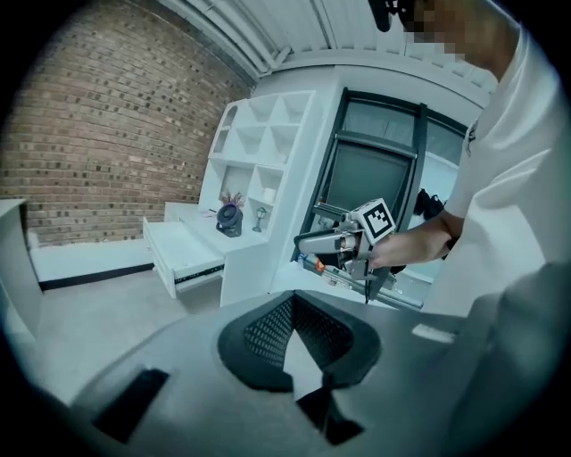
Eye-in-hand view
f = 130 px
**How far back from the lens is the surface at column 293, row 132, in mm?**
923 millimeters

**How far back from the lens is the drawer at column 184, row 251, in mm?**
653 millimeters

**How far back from the lens is the surface at column 294, row 301, in mm?**
98 millimeters

**How far back from the lens is the surface at column 315, row 203, in mm?**
1392 millimeters

